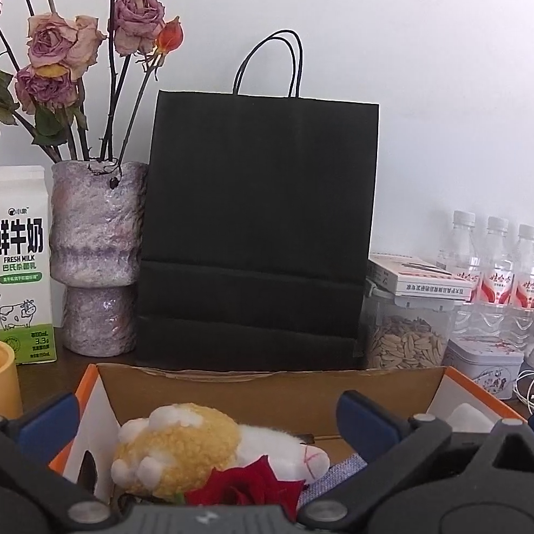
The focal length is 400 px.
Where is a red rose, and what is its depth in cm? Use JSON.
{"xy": [246, 486], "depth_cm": 16.8}
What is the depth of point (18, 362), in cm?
44.2
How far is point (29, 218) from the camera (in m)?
0.412
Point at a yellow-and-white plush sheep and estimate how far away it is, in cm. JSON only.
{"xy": [179, 442], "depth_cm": 20.0}
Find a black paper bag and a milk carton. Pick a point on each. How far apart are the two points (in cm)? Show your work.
Black paper bag: pixel (255, 226), depth ≈ 43.4 cm
Milk carton: pixel (19, 264), depth ≈ 41.8 cm
Gap across the image ≈ 26.5 cm
Depth gap = 43.4 - 41.8 = 1.6 cm
Total distance = sqrt(gap across the image^2 + depth gap^2) = sqrt(26.5^2 + 1.6^2) = 26.5 cm
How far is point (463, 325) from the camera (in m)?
0.479
